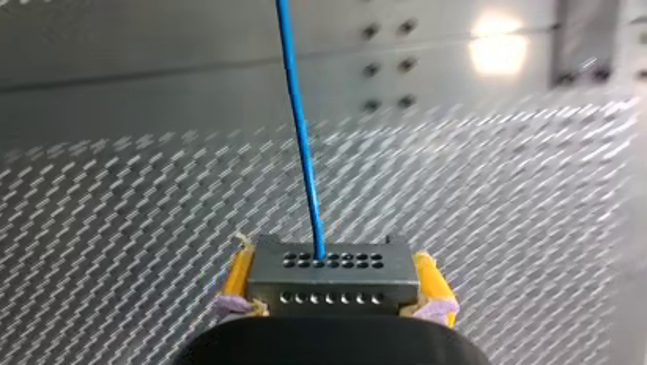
> camera to point (364, 36) distance pls
Measure in cm. No need to be exact. Format: JSON
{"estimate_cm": 41}
> What's the camera depth reading for point (303, 194)? Measure in cm. No need to be exact. Format: JSON
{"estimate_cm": 44}
> Camera-to-point (539, 62) range? Measure in cm. No need to be exact. Format: JSON
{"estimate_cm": 41}
> In this picture, how far from the camera is point (46, 90)? Measure in cm. No need to be exact. Format: JSON
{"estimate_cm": 41}
